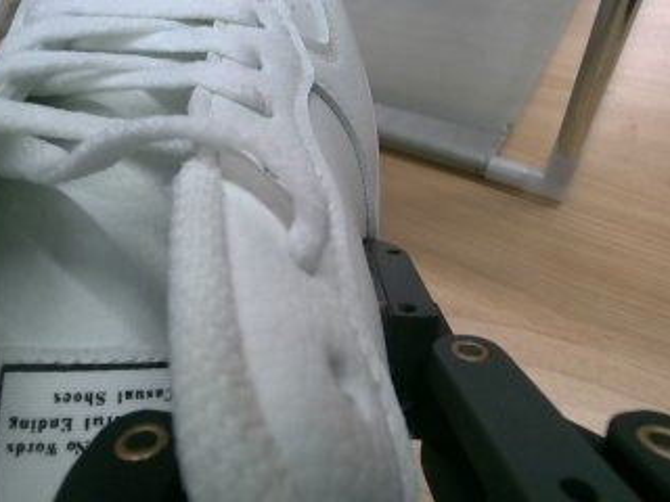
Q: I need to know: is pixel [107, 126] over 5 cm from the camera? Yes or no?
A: yes
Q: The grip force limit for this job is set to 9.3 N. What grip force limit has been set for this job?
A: The grip force limit is set to 9.3 N.
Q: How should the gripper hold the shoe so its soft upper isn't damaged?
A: Gently, without squeezing hard
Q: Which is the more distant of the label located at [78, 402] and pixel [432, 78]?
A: Pixel [432, 78] is the farther one.
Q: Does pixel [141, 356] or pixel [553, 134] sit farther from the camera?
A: Pixel [553, 134], it's more distant.
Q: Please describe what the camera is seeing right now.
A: A white lace-up shoe fills the left side of the view, with black gripper fingers at the bottom and beside it. The shoe has a white label with dark printed text inside a black border. Behind it is a light wood-grain surface with a grey, metallic-looking frame or panel standing on it.
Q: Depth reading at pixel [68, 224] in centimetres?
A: Around 9 cm.
